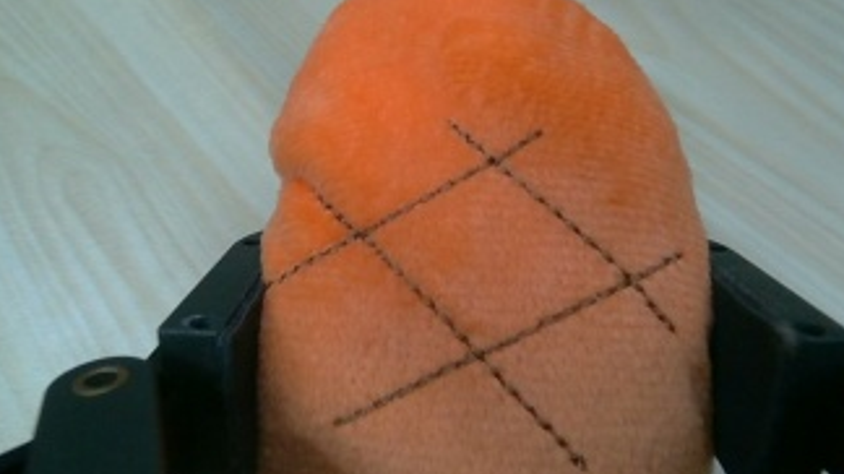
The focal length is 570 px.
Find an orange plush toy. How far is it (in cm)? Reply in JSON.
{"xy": [485, 376], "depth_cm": 6.6}
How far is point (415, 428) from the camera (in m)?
0.066
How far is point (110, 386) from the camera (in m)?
0.063
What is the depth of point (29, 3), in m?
0.203
